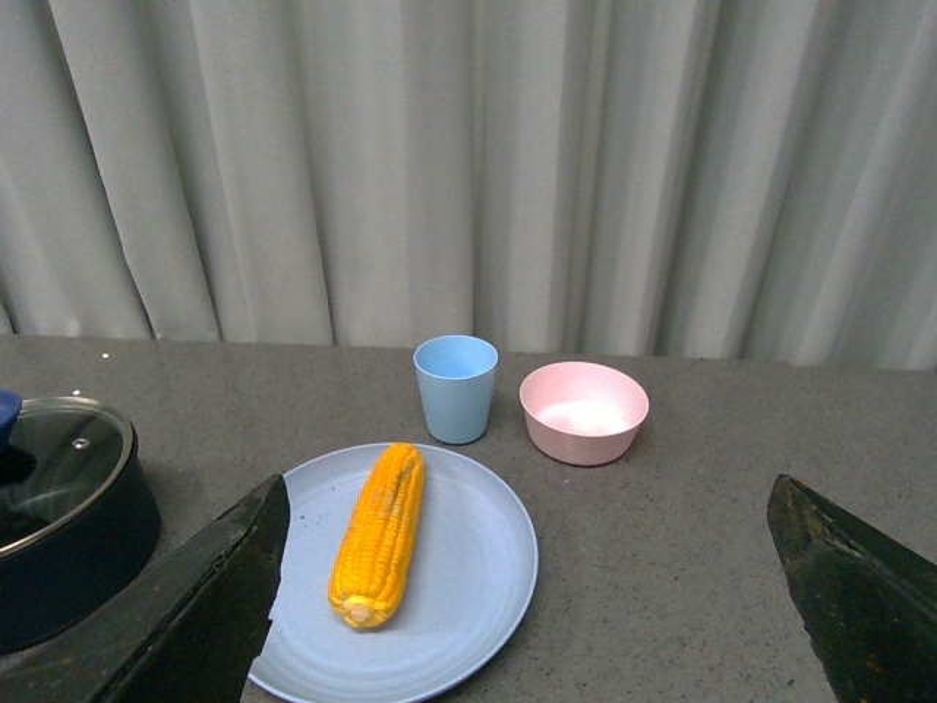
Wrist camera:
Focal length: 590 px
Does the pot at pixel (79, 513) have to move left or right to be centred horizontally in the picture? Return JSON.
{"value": "right"}

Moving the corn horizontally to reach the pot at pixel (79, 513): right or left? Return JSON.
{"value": "left"}

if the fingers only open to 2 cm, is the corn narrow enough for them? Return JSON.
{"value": false}

